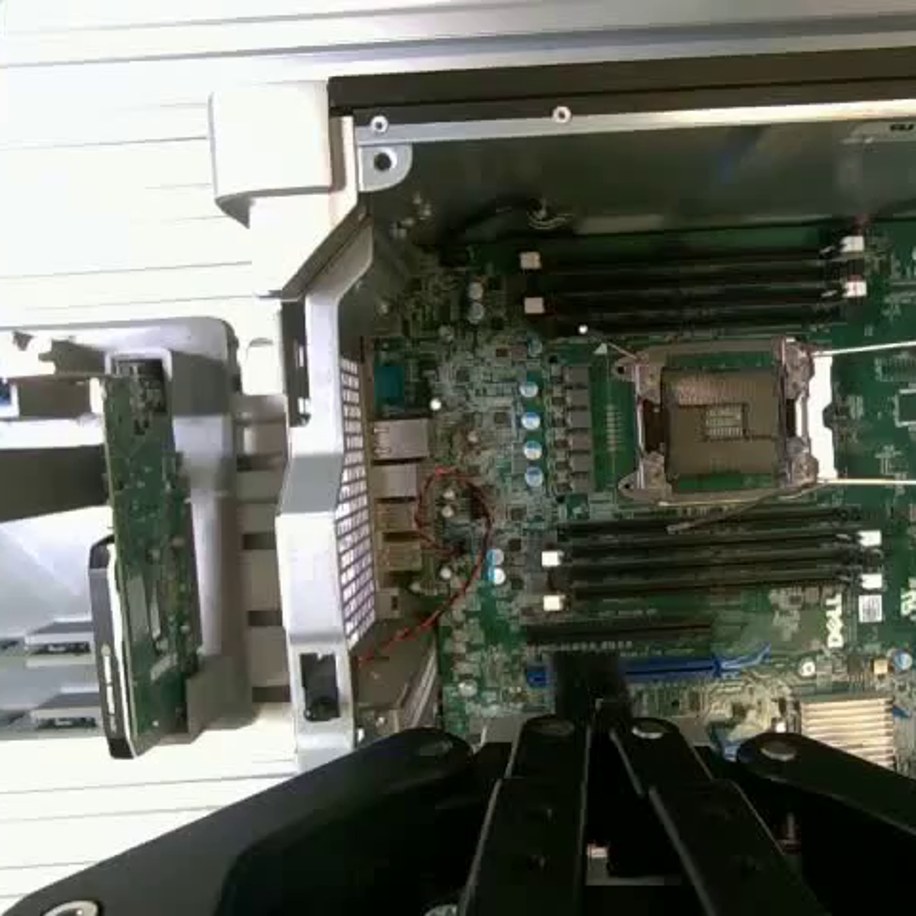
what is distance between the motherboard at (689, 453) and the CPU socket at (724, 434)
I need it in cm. approx. 1.9cm
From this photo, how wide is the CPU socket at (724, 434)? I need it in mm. approx. 79mm
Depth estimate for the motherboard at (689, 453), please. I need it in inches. approx. 14.1in
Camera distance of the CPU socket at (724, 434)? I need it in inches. approx. 14.1in
